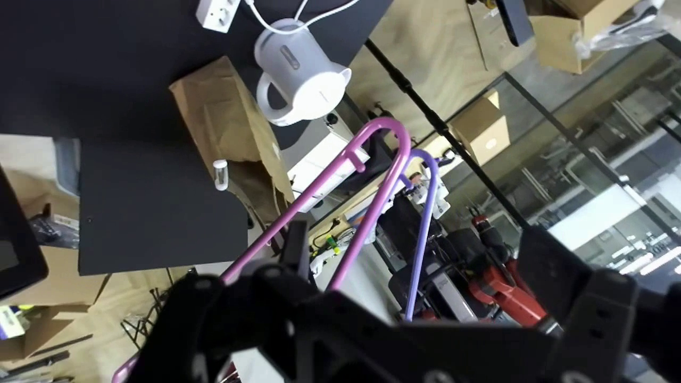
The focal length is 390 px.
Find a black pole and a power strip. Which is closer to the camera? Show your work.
Black pole: at (400, 80), depth ≈ 118.8 cm
Power strip: at (209, 17), depth ≈ 71.1 cm
Comparison: 71.1 < 118.8
Closer: power strip
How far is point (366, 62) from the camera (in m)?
2.258
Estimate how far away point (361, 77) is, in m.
2.335
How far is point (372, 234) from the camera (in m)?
2.305
